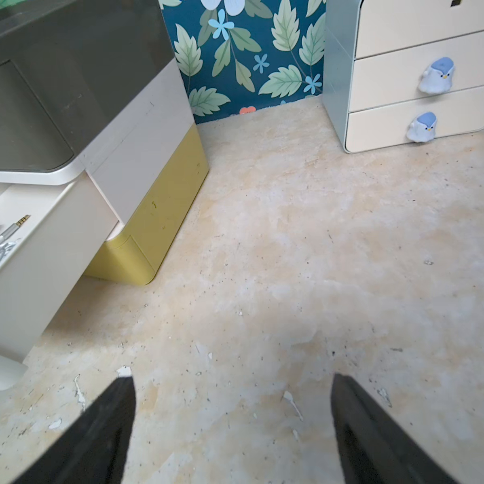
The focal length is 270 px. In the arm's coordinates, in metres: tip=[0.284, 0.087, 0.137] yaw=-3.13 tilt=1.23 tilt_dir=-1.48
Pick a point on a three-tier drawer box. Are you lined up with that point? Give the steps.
Three-tier drawer box: pixel (424, 61)
Where the gripper would land if lowered straight down: (271, 450)
Offset right in the picture ≈ 0.203 m
Offset up in the picture ≈ 0.294 m
Picture right, in the arm's axes = (cos(yaw), sin(yaw)) = (cos(-3.13), sin(-3.13)) = (-1.000, -0.012)
Picture up, in the arm's axes = (-sin(yaw), cos(yaw)) = (0.012, -1.000)
Move = offset right × picture right + offset up × picture up = 0.203 × (-1.000, -0.012) + 0.294 × (0.012, -1.000) = (-0.199, -0.296) m
New position = tip + move = (0.284, 0.087) + (-0.199, -0.296) = (0.085, -0.209) m
Distance to move = √((-0.199)² + (-0.296)²) = 0.357 m
Lined up (within 0.02 m)? 0.357 ≥ 0.02, so no
